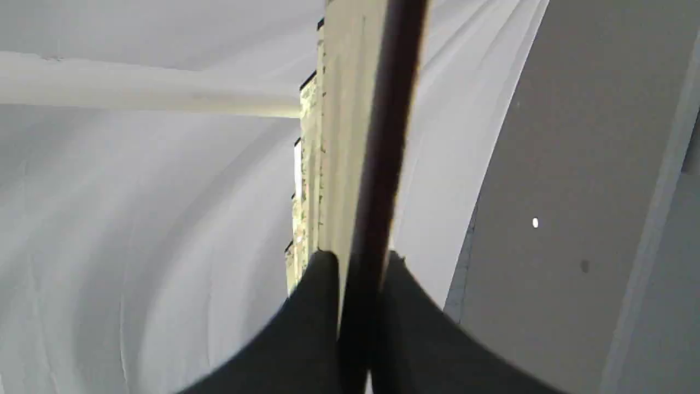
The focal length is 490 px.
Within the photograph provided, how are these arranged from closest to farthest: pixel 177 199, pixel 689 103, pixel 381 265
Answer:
pixel 381 265 → pixel 177 199 → pixel 689 103

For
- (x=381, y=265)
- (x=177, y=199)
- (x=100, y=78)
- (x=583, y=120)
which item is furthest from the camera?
(x=583, y=120)

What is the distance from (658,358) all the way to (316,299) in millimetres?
3578

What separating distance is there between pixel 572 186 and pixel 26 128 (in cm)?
284.9

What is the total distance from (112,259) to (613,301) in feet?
9.353

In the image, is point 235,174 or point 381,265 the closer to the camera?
point 381,265

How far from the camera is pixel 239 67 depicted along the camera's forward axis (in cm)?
116.2

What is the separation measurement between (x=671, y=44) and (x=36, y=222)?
2743mm

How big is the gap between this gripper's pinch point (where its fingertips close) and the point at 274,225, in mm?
1282

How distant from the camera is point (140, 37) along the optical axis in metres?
1.069

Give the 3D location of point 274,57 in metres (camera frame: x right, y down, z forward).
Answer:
(-0.168, -0.264, 1.180)

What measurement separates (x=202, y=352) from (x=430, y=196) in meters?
0.800

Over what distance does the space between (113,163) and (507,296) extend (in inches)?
120.58

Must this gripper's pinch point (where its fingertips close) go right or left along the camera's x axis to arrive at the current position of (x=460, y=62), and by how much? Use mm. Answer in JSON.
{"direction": "right", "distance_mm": 294}

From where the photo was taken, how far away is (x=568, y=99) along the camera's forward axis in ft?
9.503

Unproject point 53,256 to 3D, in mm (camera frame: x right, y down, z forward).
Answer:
(-710, 215, 1213)

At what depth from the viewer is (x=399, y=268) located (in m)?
0.105

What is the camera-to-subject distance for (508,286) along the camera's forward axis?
3525 millimetres

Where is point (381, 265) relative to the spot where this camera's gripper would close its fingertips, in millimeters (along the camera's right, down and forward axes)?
(5, -11, -29)

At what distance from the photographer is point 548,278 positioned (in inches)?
129.34

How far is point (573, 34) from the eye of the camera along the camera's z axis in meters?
2.784

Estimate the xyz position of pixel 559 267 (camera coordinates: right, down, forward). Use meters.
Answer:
(1.394, 0.645, 3.210)

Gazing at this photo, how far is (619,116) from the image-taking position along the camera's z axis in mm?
2702

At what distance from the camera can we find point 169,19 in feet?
3.539

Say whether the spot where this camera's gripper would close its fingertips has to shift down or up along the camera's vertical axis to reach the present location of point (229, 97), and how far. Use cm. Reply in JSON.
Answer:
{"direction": "up", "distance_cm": 7.5}

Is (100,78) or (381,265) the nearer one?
(381,265)

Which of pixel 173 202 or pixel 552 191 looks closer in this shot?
pixel 173 202
